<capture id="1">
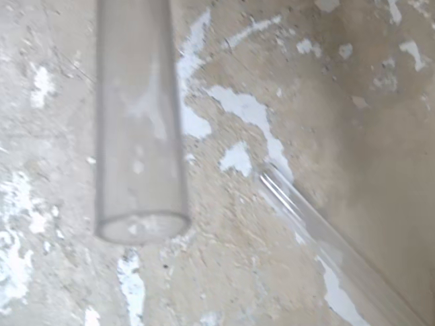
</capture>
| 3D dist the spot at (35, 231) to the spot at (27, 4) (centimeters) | 10.3 |
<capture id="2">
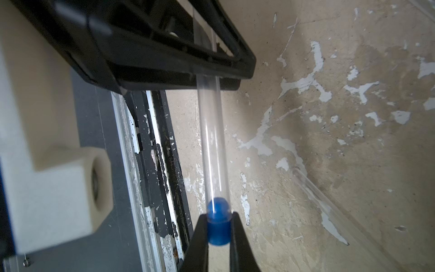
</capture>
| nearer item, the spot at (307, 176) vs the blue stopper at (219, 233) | blue stopper at (219, 233) |
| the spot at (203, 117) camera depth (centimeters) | 9.8 |
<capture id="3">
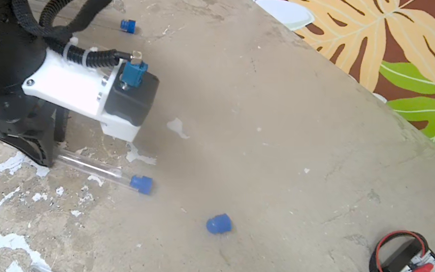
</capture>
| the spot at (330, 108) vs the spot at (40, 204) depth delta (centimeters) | 25.4 |
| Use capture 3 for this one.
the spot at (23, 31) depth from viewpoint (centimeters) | 20.2 |
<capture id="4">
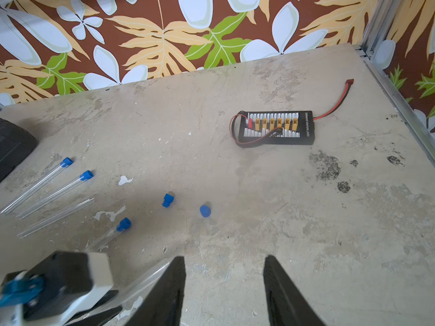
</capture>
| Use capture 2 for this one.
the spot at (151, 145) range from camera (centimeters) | 27.0 |
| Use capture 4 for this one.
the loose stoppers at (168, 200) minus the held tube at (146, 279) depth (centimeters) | 4.5 |
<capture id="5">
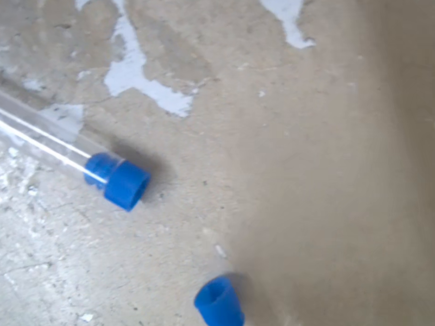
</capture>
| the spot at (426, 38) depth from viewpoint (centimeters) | 13.1 |
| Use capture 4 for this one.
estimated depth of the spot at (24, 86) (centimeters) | 60.9 |
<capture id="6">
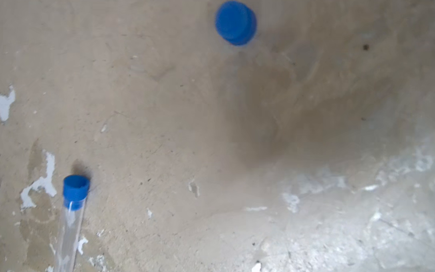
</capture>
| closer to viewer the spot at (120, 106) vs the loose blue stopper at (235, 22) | loose blue stopper at (235, 22) |
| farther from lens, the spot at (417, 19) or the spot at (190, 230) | spot at (190, 230) |
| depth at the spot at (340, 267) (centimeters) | 13.6 |
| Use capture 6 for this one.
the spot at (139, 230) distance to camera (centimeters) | 17.5 |
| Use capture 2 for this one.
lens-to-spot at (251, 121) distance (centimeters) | 21.4 |
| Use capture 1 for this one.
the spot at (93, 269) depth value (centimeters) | 22.7 |
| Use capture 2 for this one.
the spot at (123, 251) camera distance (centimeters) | 28.4 |
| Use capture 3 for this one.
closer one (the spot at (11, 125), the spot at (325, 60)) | spot at (11, 125) |
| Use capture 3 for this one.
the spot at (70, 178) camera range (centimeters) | 30.3 |
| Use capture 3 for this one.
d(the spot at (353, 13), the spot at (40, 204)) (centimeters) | 52.7 |
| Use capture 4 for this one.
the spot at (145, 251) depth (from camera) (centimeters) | 30.1 |
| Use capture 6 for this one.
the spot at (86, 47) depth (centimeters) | 16.4 |
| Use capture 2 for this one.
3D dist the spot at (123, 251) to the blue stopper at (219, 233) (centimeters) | 30.8 |
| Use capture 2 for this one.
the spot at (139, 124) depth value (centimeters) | 27.7 |
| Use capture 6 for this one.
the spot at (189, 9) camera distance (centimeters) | 13.9 |
